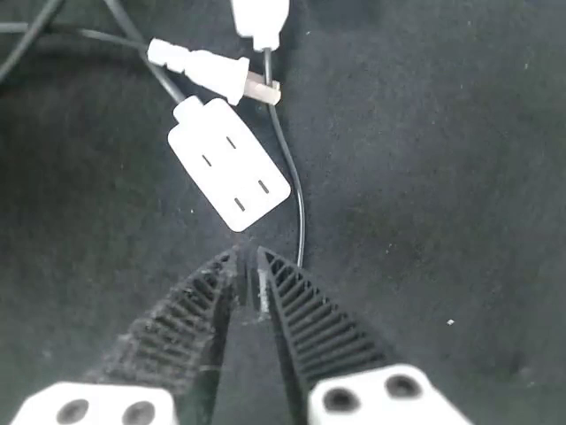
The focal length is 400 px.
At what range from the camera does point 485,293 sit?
0.677 ft

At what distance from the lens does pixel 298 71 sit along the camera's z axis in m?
0.179

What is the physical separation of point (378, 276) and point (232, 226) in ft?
0.264

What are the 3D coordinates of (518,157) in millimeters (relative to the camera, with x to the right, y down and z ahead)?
(119, -25, 199)

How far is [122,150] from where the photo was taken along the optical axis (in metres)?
0.173

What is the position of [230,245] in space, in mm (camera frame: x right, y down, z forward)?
(-22, 18, 184)

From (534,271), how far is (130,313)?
202 mm

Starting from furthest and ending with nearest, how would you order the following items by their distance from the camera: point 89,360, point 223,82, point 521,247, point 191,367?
point 521,247 > point 89,360 > point 223,82 > point 191,367

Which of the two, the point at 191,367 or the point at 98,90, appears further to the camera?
the point at 98,90

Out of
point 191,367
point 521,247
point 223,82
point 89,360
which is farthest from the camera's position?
point 521,247

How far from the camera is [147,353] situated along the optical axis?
0.087 meters

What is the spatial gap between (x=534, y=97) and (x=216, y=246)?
0.170m

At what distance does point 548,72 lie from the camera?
0.641 ft

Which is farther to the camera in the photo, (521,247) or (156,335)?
(521,247)

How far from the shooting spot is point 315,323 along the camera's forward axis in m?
0.097

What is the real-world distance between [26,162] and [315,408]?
0.156 metres

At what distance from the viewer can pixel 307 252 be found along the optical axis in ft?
0.624

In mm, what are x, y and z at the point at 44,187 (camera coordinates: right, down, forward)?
(-98, -8, 170)

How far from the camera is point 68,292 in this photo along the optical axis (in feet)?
0.582

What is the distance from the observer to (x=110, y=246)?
177 millimetres

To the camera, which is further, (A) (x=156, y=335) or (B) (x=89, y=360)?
(B) (x=89, y=360)

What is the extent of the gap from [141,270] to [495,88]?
0.186m
